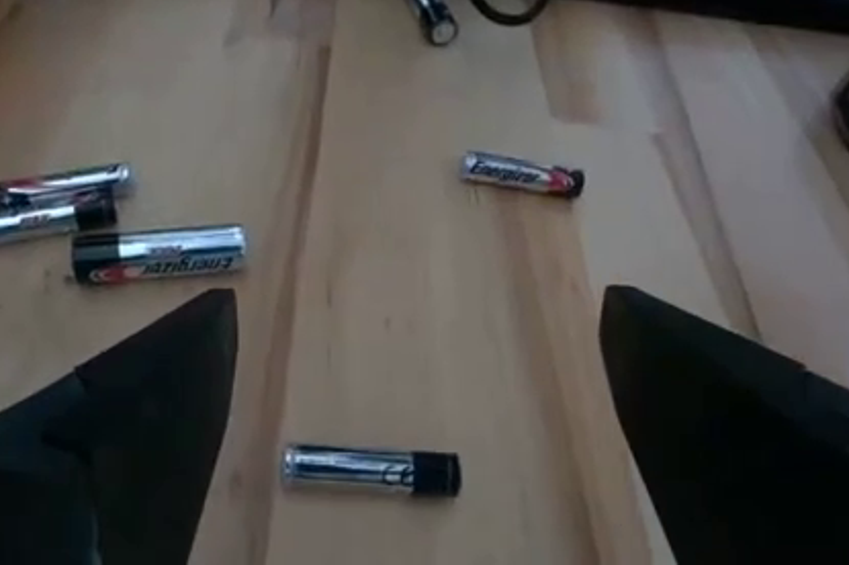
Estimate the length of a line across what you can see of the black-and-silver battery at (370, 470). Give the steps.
Real size ≈ 4.4 cm
Endpoints: (281, 466), (461, 476)
Size in pixels = sqrt((461 - 281)^2 + (476 - 466)^2) = 180 px
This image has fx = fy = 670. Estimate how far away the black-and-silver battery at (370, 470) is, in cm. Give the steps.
Distance from the camera = focal length * real size / size in pixels = 670 * 4.4 / 180 = 16.4 cm
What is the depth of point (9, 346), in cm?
17.9
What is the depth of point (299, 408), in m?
0.176
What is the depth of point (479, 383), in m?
0.187
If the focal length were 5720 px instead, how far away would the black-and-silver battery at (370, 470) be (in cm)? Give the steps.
Distance from the camera = focal length * real size / size in pixels = 5720 * 4.4 / 180 = 139.8 cm
